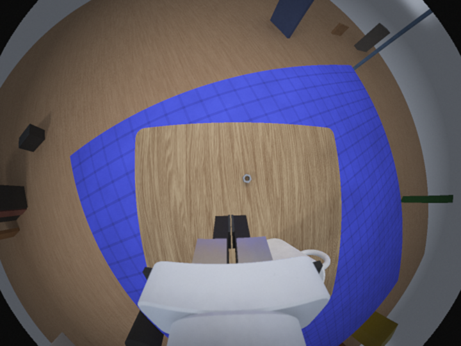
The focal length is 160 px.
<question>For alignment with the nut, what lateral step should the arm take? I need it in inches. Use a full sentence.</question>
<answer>Lining my fingers up with the nut takes a sideways move of 1.3 inches right.</answer>
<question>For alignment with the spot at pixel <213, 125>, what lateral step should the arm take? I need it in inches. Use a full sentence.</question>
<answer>Lining my fingers up with the spot at pixel <213, 125> takes a sideways move of 1.0 inches left.</answer>
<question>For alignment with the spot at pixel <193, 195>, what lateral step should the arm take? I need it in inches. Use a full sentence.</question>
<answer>Lining my fingers up with the spot at pixel <193, 195> takes a sideways move of 2.2 inches left.</answer>
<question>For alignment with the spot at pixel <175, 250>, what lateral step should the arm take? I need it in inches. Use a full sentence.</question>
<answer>Lining my fingers up with the spot at pixel <175, 250> takes a sideways move of 3.5 inches left.</answer>
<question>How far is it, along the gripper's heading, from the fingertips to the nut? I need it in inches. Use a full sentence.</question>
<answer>In the gripper's forward direction, the gap from the tips to the nut measures 4.5 inches.</answer>
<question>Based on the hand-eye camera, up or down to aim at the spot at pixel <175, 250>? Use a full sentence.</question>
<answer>In the wrist camera frame, the gripper points at the spot at pixel <175, 250> by going down.</answer>
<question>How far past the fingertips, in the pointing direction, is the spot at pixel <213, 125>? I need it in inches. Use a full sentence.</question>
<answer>Moving straight along its axis, the tool tip reaches the level of the spot at pixel <213, 125> after 5.6 inches.</answer>
